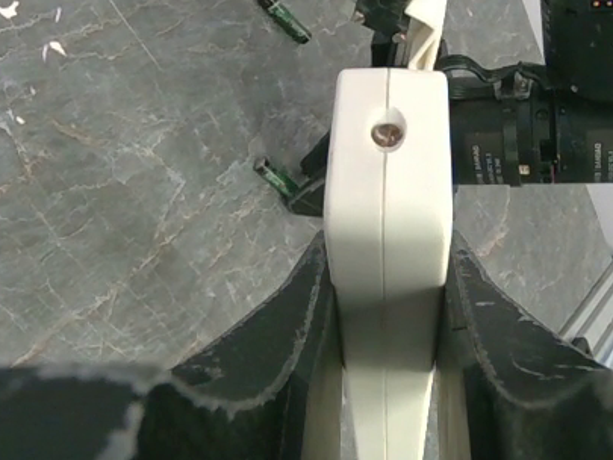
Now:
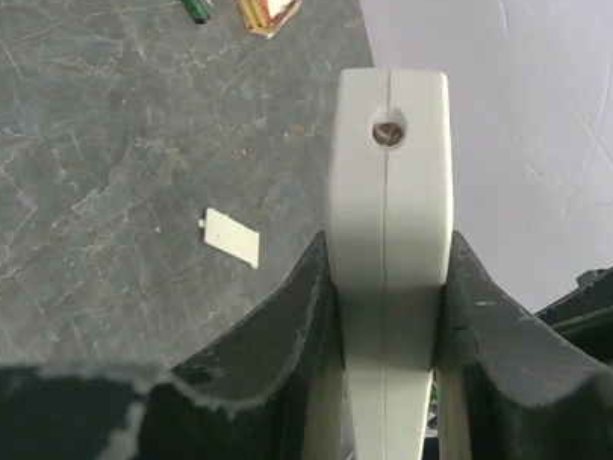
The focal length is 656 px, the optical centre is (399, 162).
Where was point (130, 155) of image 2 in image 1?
[267, 126]
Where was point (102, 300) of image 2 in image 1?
[251, 259]
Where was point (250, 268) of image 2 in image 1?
hidden
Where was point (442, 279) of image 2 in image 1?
on the gripper
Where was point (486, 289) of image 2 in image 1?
on the gripper
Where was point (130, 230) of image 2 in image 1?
[273, 195]
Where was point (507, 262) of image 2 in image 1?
out of view
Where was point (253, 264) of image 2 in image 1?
hidden
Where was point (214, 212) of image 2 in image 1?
hidden
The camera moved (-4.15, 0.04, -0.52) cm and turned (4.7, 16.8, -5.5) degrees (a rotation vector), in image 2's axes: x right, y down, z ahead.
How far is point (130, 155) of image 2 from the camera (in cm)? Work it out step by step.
Same point in image 1: (267, 126)
Lens distortion: small
With the camera's turn undone = (267, 126) rotated by (-4.7, -16.8, 5.5) degrees = (50, 155)
Parallax in x = 50 - 130 = -80 px
Pixels from centre = 50 - 399 = -349 px
Depth = (focal length × move right - pixels from centre × move ahead) / parallax = (656 × (-4.15) - (-349) × (-0.52)) / (-80) = (-2722.4 - 181.48) / (-80) = -2903.88 / (-80) = 36.3 cm
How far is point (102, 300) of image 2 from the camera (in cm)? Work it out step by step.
Same point in image 1: (251, 259)
Lens distortion: small
With the camera's turn undone = (251, 259) rotated by (-4.7, -16.8, 5.5) degrees = (10, 304)
Parallax in x = 10 - 102 = -92 px
Pixels from centre = 10 - 399 = -389 px
Depth = (focal length × move right - pixels from centre × move ahead) / parallax = (656 × (-4.15) - (-389) × (-0.52)) / (-92) = (-2722.4 - 202.28) / (-92) = -2924.68 / (-92) = 31.8 cm
